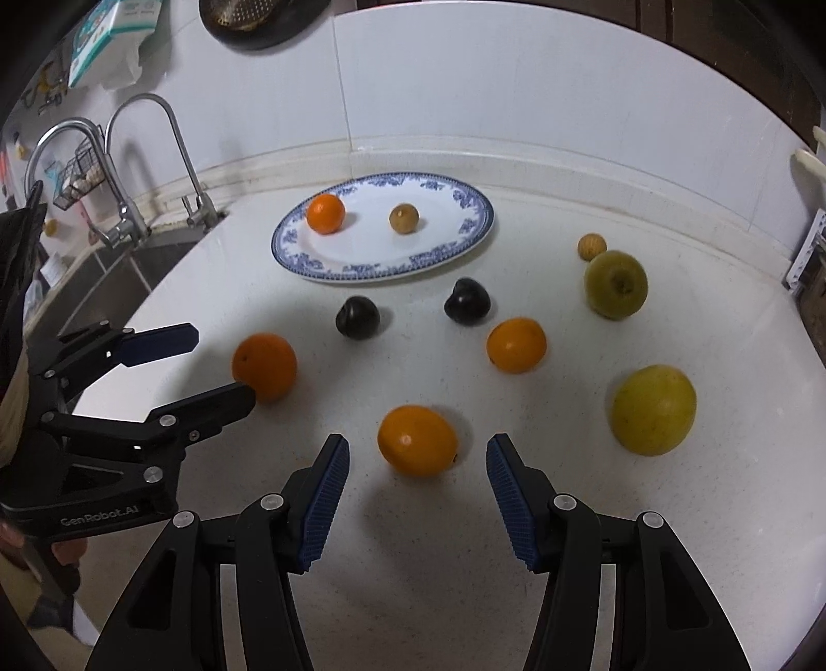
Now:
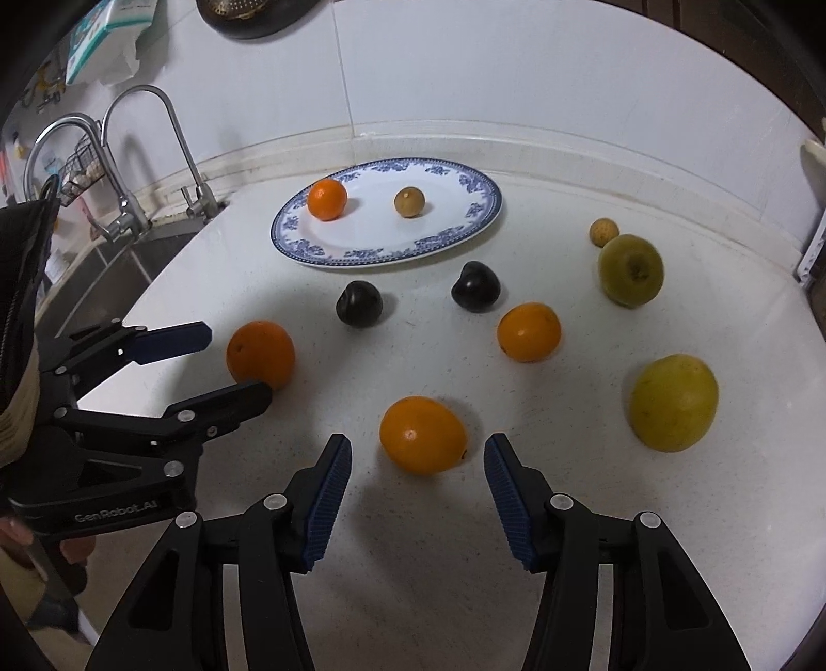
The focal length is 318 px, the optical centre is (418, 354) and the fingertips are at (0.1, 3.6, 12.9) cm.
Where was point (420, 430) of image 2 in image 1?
[416, 436]
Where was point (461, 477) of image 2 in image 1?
[453, 480]
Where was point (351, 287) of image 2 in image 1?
[350, 302]
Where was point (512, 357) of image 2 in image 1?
[500, 369]
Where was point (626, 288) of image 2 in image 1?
[611, 302]
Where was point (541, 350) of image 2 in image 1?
[528, 361]
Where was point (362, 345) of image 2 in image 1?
[360, 355]
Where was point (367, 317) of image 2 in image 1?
[365, 329]
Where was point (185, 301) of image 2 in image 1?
[186, 310]
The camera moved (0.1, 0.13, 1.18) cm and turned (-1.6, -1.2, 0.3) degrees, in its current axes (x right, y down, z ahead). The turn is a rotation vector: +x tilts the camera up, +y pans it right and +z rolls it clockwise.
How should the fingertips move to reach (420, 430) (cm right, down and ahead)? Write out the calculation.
Match in image 1: (416, 436)
Lens distortion: small
With the camera's turn undone = (416, 436) rotated by (1.6, 1.2, -0.3) degrees = (423, 427)
Parallax in x = 423 − 420 = 3 px, too small to triangulate
Depth by eye ≈ 12.1 cm
Right of the camera = (x − centre x) × depth / focal length = (420 − 418) × 12.1 / 318 = 0.1 cm
Down from the camera = (y − centre y) × depth / focal length = (430 − 354) × 12.1 / 318 = 2.9 cm
Offset = (right, down, depth) − fingertips = (0.1, 2.9, 12.1) − (0.1, 3.6, 12.9) = (0.0, -0.7, -0.8) cm
Is that point where the fingertips would close? yes
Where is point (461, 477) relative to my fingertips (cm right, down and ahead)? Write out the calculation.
Match in image 1: (453, 480)
Lens distortion: small
With the camera's turn undone = (453, 480) rotated by (1.6, 1.2, -0.3) degrees = (460, 470)
Parallax in y = 470 − 477 = -7 px, too small to triangulate
Depth by eye ≈ 13.5 cm
Right of the camera ≈ 1.9 cm
Down from the camera ≈ 5.6 cm
Offset = (right, down, depth) − fingertips = (1.9, 5.6, 13.5) − (0.1, 3.6, 12.9) = (1.8, 2.0, 0.6) cm
Is that point where the fingertips would close? no
